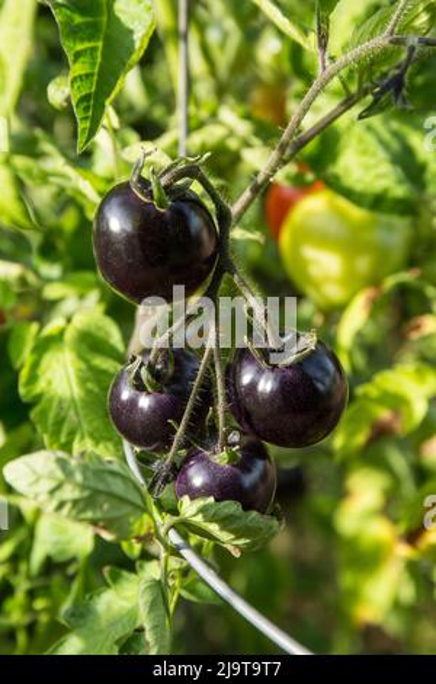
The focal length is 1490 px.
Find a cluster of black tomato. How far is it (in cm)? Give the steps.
Position in the image: (172, 374)
Edge pixels: (114, 188), (273, 494)
Apparent size = √((273 - 114)² + (494 - 188)²) = 345 px
Physical size ≈ 10.9 cm
Distance from the camera = focal length × physical size / apparent size = 1490 × 10.9 / 345 = 47.1 cm
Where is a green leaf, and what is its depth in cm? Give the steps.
Position in the image: (74, 383)
Edge pixels: (71, 451), (79, 312)
Apparent size = √((79 - 71)² + (451 - 312)²) = 139 px
Physical size ≈ 5.4 cm
Distance from the camera = focal length × physical size / apparent size = 1490 × 5.4 / 139 = 57.9 cm
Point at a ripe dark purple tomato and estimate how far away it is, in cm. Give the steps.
Position in the image: (153, 243)
Edge pixels: (93, 233), (215, 255)
Apparent size = √((215 - 93)² + (255 - 233)²) = 124 px
Physical size ≈ 3.8 cm
Distance from the camera = focal length × physical size / apparent size = 1490 × 3.8 / 124 = 45.7 cm
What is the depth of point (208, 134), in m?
0.661
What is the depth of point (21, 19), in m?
0.614
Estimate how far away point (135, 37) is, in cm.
49.4
